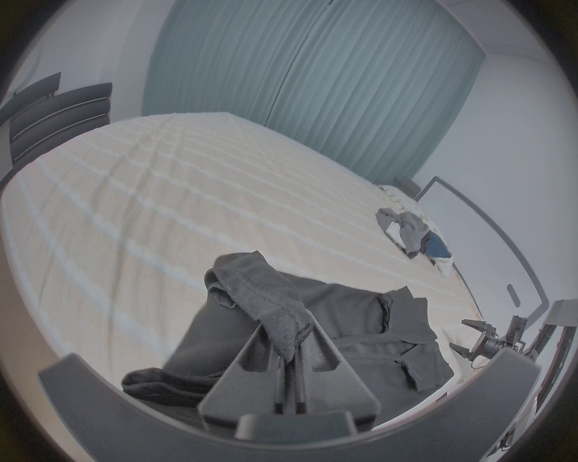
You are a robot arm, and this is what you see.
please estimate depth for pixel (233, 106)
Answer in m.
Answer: 1.198 m
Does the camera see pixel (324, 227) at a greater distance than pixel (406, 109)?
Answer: No
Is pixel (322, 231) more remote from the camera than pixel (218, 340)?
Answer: Yes
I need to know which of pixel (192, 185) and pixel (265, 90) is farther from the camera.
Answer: Pixel (265, 90)
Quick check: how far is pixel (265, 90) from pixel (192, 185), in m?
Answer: 1.448 m
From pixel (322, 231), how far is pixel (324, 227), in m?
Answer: 0.019 m
